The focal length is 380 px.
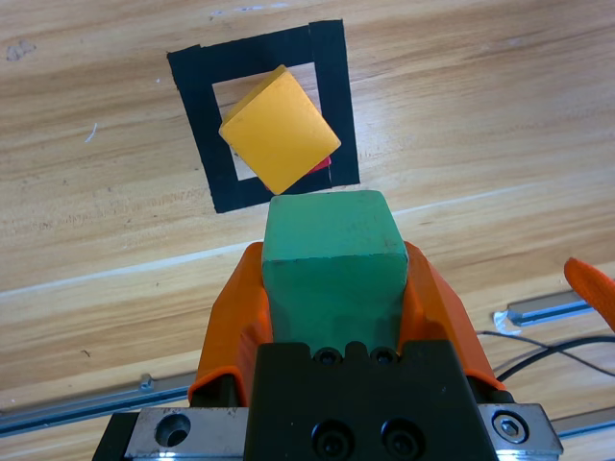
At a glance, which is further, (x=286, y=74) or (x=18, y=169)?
(x=18, y=169)

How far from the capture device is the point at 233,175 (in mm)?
252

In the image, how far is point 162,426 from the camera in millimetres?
78

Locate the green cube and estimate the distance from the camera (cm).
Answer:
[332,264], 11.2 cm

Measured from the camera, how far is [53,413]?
31.4 centimetres

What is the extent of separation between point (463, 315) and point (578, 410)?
0.450 meters

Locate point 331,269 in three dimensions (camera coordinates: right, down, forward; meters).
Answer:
(0.007, 0.011, 0.113)

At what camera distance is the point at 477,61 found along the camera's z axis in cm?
23.5

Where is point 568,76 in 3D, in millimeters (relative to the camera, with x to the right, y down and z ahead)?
(172, -103, 246)

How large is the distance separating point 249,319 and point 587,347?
412mm

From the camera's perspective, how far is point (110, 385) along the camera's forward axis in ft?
1.071

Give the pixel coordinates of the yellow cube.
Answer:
[280, 130]

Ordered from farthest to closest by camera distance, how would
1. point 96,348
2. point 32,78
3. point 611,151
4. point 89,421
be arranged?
point 89,421, point 96,348, point 611,151, point 32,78

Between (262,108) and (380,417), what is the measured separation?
127 mm

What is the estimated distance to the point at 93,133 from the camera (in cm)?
22.9

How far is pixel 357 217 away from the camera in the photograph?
126mm

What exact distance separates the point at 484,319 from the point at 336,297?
275 mm

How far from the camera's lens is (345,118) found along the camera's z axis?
24.3cm

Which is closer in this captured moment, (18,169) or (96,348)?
(18,169)
